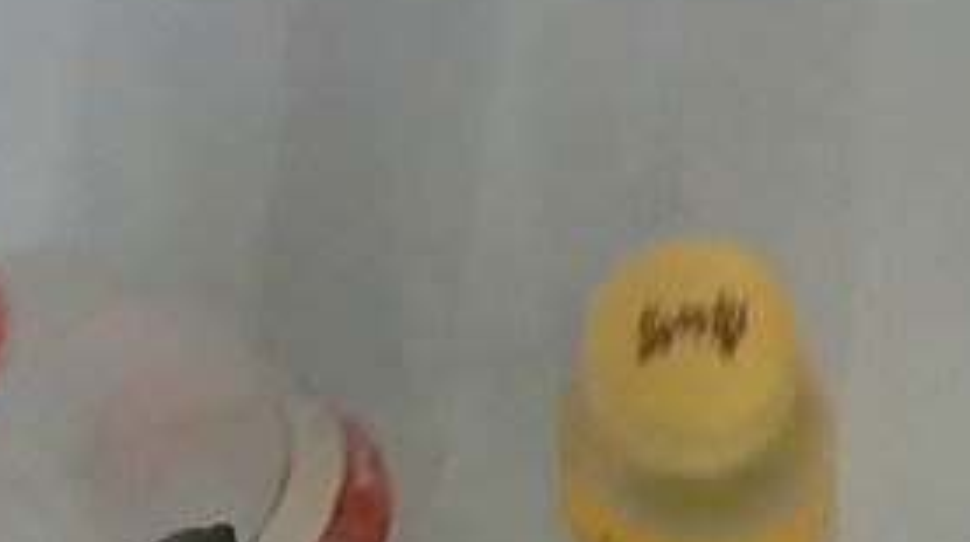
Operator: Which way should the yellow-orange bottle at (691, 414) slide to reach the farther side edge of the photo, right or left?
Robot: left
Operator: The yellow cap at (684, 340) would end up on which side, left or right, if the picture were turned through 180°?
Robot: left
